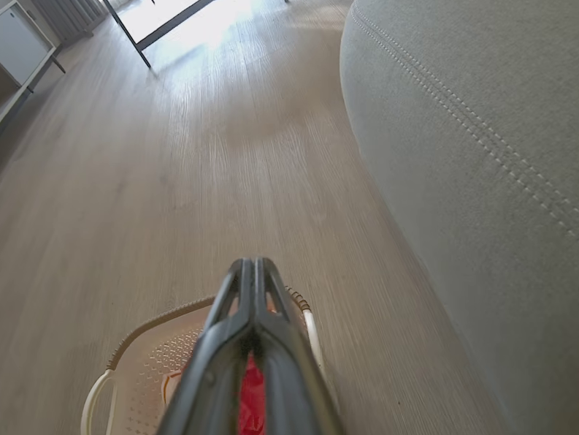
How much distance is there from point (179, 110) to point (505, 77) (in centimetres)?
114.0

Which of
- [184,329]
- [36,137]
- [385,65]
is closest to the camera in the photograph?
[385,65]

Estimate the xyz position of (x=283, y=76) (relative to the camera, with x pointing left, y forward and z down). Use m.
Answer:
(0.018, 1.070, -0.420)

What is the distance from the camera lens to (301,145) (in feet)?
2.762

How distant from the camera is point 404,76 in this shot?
13.21 inches

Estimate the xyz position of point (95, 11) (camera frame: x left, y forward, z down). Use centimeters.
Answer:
(163.2, 281.7, -174.2)

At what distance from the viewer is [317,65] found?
1030 mm

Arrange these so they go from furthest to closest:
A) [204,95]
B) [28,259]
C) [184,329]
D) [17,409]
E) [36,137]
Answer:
1. [36,137]
2. [204,95]
3. [28,259]
4. [17,409]
5. [184,329]

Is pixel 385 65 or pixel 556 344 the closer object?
pixel 556 344

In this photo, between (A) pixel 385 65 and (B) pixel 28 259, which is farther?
(B) pixel 28 259

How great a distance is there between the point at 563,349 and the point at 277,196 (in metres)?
0.589

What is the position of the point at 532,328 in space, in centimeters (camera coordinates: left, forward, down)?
(-15.0, 23.9, 6.9)

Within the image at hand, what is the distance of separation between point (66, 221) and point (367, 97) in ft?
3.378

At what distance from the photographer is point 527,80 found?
0.241 m

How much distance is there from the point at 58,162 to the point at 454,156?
154.9 centimetres

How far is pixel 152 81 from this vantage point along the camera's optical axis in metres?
1.518

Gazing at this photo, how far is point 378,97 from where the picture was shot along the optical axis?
38.5cm

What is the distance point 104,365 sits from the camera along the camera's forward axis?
2.168 ft

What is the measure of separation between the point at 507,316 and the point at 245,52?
1.272 meters

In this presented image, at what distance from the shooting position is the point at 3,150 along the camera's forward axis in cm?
183.1

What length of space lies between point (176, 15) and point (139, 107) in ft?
1.607

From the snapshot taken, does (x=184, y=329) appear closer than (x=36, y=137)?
Yes

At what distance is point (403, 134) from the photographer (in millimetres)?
349
